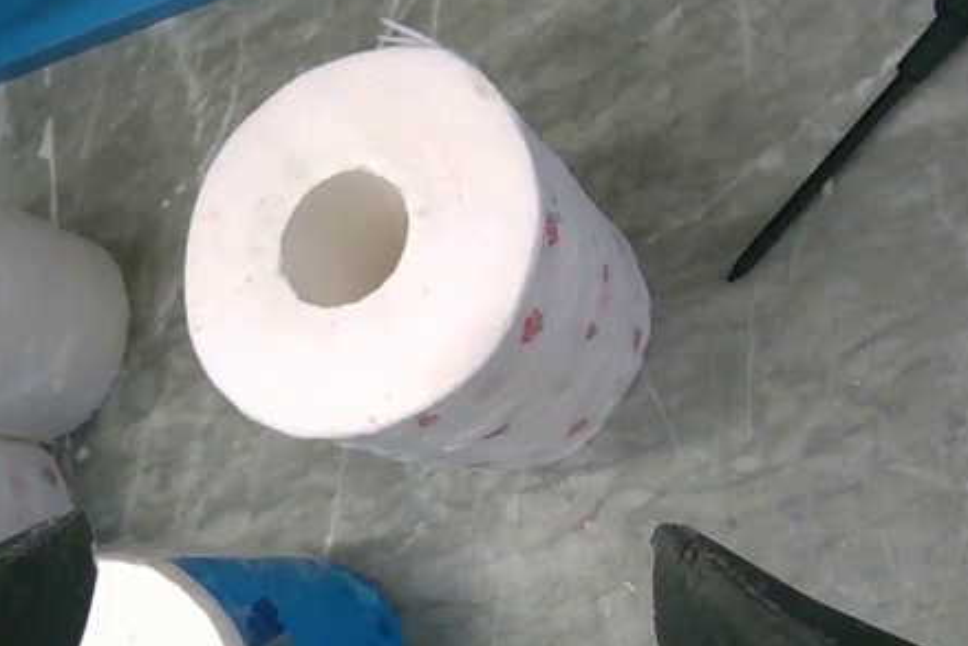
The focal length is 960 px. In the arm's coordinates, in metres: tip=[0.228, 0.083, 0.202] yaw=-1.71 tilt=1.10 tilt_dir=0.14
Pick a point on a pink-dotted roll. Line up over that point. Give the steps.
Pink-dotted roll: pixel (420, 296)
Where the gripper would land: (665, 558)
Gap right in the image ≈ -0.031 m
Gap up in the image ≈ 0.063 m
Image right, in the arm's axes = (cos(yaw), sin(yaw)) = (cos(-1.71), sin(-1.71)) = (-0.139, -0.990)
Image up, in the arm's axes = (-sin(yaw), cos(yaw)) = (0.990, -0.139)
Move = gap right * image right + gap up * image up = -0.031 * (-0.139, -0.990) + 0.063 * (0.990, -0.139) = (0.067, 0.022) m
New position = tip + move = (0.228, 0.083) + (0.067, 0.022) = (0.295, 0.105) m
Distance to move = sqrt(0.067^2 + 0.022^2) = 0.071 m
Already lined up (within 0.02 m)? 0.071 >= 0.02, so no
